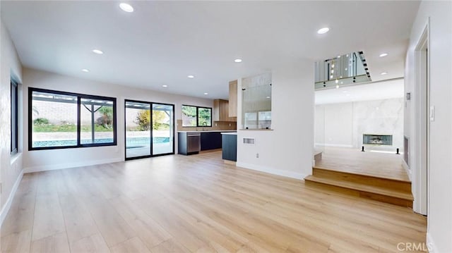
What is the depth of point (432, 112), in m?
1.60
